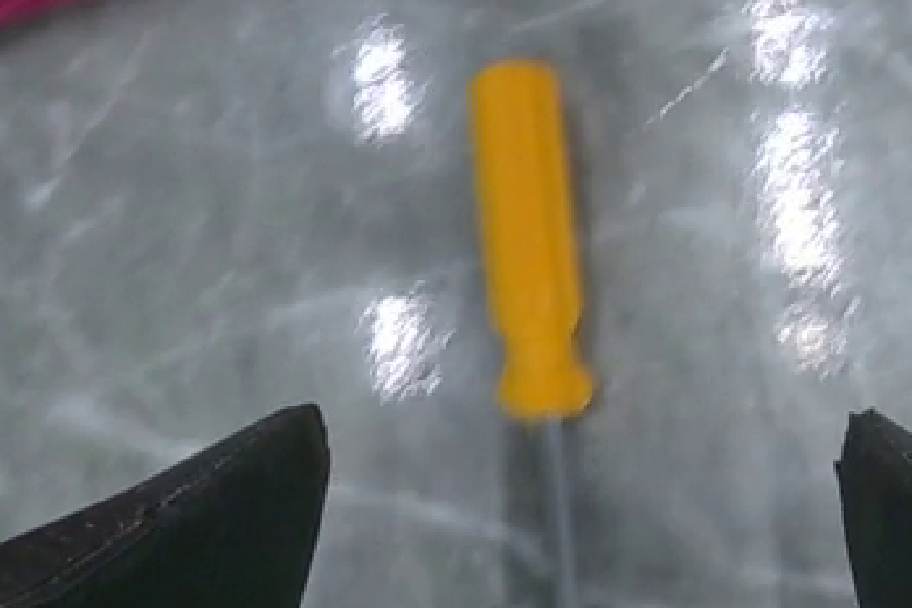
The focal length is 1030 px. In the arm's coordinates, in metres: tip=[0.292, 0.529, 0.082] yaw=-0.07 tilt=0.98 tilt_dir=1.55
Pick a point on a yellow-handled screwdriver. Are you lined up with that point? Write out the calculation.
Yellow-handled screwdriver: at (525, 200)
Where the gripper would land, going straight down: (612, 427)
Error right in the image ≈ -0.015 m
Error up in the image ≈ 0.043 m
Image right, in the arm's axes = (cos(yaw), sin(yaw)) = (cos(-0.07), sin(-0.07)) = (0.998, -0.070)
Image up, in the arm's axes = (-sin(yaw), cos(yaw)) = (0.070, 0.998)
Move = error right · image right + error up · image up = -0.015 · (0.998, -0.070) + 0.043 · (0.070, 0.998) = (-0.012, 0.044) m
Target = tip + move = (0.292, 0.529) + (-0.012, 0.044) = (0.280, 0.573) m
Distance to move = √((-0.012)² + 0.044²) = 0.046 m
Lined up (within 0.02 m)? 0.046 ≥ 0.02, so no
